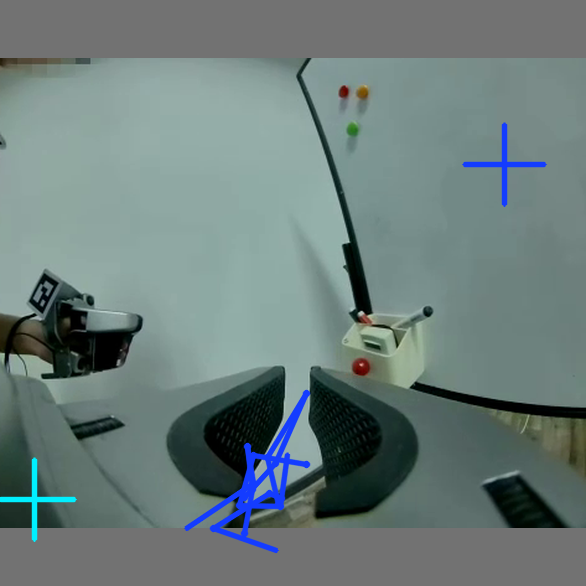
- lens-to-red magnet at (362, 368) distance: 29 centimeters
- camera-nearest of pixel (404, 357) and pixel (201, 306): Pixel (404, 357)
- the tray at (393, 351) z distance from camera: 26 centimeters
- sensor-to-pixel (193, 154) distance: 62 centimeters
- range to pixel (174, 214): 59 centimeters
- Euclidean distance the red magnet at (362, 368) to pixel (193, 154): 95 centimeters
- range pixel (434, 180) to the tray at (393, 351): 26 centimeters
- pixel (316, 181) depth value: 91 centimeters
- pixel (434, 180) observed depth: 20 centimeters
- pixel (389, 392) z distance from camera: 8 centimeters
